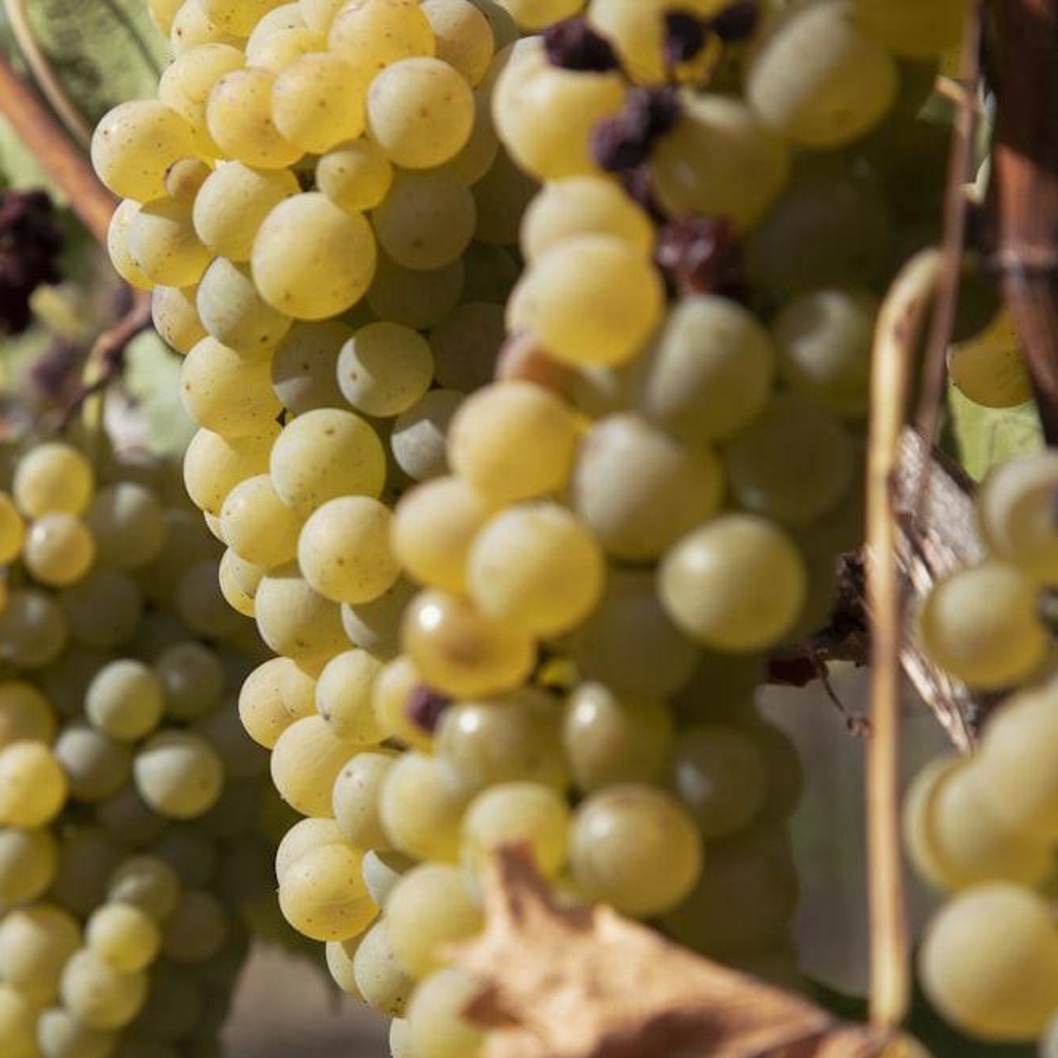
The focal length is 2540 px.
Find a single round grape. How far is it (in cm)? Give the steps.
Pixel: (635, 849)
Edges: (577, 807), (691, 889)
Size in pixels = sqrt((691 - 577)**2 + (889 - 807)**2) = 140 px
True size ~ 1.3 cm
Distance from the camera = focal length * true size / size in pixels = 2540 * 1.3 / 140 = 23.6 cm
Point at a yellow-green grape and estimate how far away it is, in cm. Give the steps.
Pixel: (588, 301)
Edges: (507, 307), (662, 294)
Size in pixels = sqrt((662 - 507)**2 + (307 - 294)**2) = 156 px
True size ~ 1.4 cm
Distance from the camera = focal length * true size / size in pixels = 2540 * 1.4 / 156 = 22.8 cm
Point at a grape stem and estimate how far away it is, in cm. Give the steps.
Pixel: (884, 632)
Edges: (878, 1028), (916, 254)
Size in pixels = sqrt((916 - 878)**2 + (1028 - 254)**2) = 775 px
True size ~ 7.0 cm
Distance from the camera = focal length * true size / size in pixels = 2540 * 7.0 / 775 = 22.9 cm
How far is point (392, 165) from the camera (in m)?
0.289
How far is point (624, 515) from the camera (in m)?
0.233
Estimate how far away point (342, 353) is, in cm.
29.3
